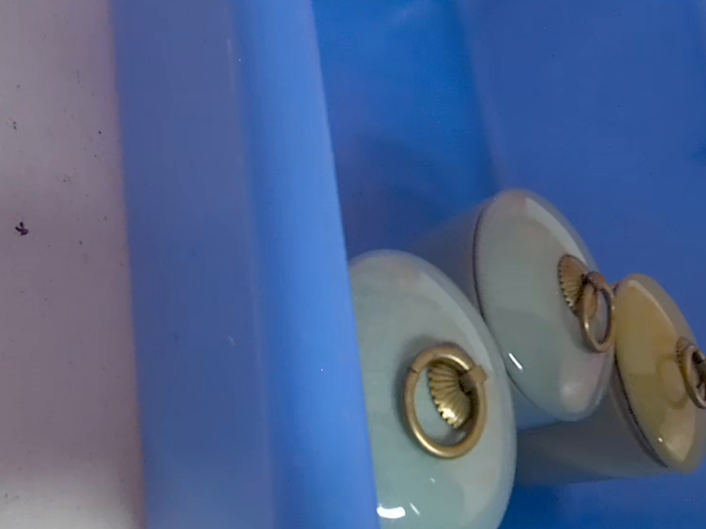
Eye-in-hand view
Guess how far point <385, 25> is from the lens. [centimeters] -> approx. 37.4 centimeters
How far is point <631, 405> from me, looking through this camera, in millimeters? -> approx. 244 millimeters
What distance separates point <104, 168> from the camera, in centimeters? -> approx. 22.3 centimeters
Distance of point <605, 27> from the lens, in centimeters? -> approx. 38.3 centimeters
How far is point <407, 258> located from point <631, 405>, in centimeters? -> approx. 12.3 centimeters
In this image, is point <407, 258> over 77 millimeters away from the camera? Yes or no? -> yes
